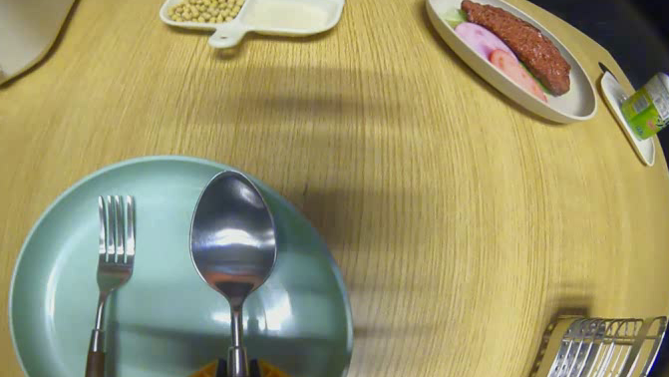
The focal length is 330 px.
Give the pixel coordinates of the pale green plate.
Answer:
(51, 299)

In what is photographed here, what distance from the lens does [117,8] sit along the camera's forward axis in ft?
0.842

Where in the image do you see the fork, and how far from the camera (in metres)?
(106, 289), 0.144 metres

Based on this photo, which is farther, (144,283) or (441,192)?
(441,192)

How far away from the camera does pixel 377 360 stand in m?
0.170

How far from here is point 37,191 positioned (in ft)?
0.562

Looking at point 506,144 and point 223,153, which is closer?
point 223,153

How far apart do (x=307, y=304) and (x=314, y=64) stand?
7.79 inches

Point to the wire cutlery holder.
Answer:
(590, 374)

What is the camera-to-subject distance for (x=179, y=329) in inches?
5.94

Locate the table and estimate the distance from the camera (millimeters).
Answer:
(441, 240), 202 millimeters

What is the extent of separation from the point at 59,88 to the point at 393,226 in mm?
312

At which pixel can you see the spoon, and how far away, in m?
[233,244], 0.142 m

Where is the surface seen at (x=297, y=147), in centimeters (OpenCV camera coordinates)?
(-2.3, -3.1, 21.1)

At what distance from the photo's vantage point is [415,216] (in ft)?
0.673

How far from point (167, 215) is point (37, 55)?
27.1 centimetres

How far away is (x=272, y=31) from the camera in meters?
0.234

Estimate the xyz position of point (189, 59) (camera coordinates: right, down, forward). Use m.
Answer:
(-0.108, -0.127, 0.232)

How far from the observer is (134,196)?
164mm

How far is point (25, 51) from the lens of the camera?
0.609 ft

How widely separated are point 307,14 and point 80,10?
28.8cm
